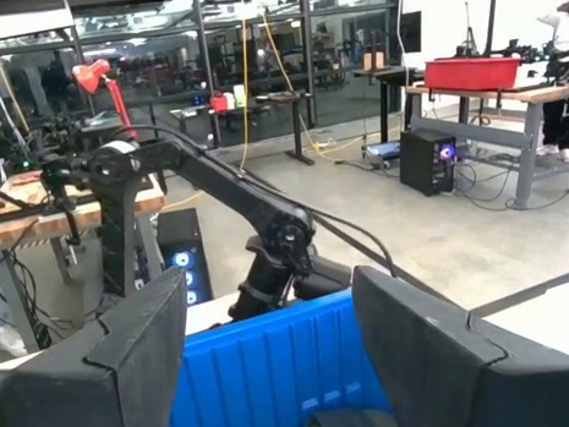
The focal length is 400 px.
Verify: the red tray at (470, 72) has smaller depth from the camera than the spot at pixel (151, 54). yes
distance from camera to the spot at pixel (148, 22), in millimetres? 4401 mm
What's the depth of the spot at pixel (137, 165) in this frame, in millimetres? 512 mm
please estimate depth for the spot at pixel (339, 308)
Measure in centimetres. 50.1 cm
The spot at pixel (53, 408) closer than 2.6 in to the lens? yes
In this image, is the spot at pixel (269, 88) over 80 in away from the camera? yes
